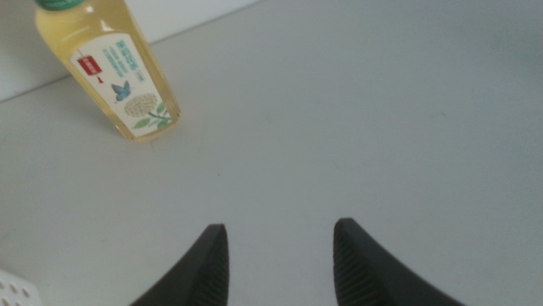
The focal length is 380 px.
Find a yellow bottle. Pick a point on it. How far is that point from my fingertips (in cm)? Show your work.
Where the fingertips would meet: at (283, 253), depth ≈ 11.9 cm
Yellow bottle: at (109, 70), depth ≈ 30.5 cm
Forward = object depth − fingertip depth = 30.5 − 11.9 = 18.6 cm
Right of the fingertips ≈ -13.2 cm
Down from the fingertips ≈ -9.6 cm
Distance = √(forward² + right² + down²) = √(18.6² + (-13.2)² + (-9.6)²) = 24.7 cm
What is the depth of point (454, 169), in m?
0.34
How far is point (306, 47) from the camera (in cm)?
43.1
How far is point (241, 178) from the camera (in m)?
0.36
